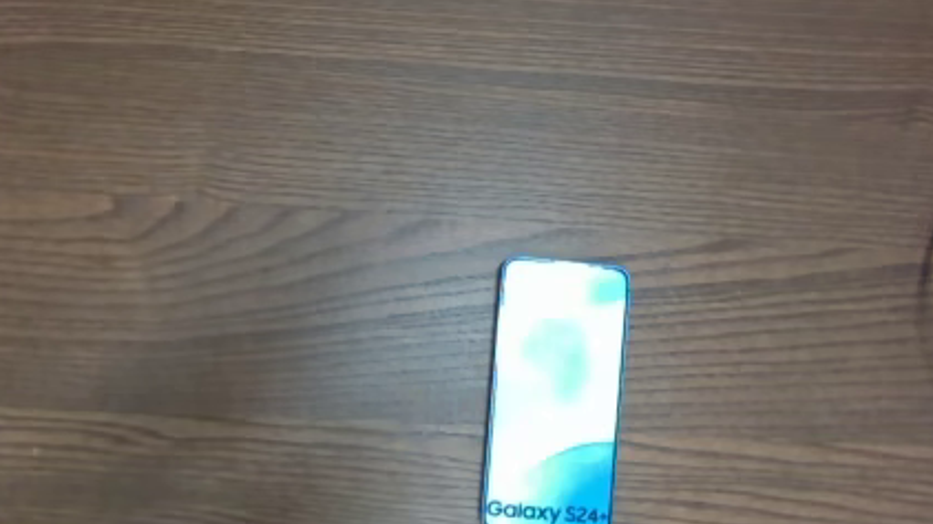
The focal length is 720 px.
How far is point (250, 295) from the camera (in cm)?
40.9
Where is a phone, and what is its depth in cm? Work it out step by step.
Position in the image: (560, 310)
Endpoints: (492, 393), (620, 404)
Size in the image = sqrt((620 - 492)^2 + (404 - 393)^2) = 128 px
Real size: about 7.5 cm
Depth = focal length * real size / size in the image = 720 * 7.5 / 128 = 42.2 cm
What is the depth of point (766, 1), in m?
0.438
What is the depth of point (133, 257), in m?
0.405
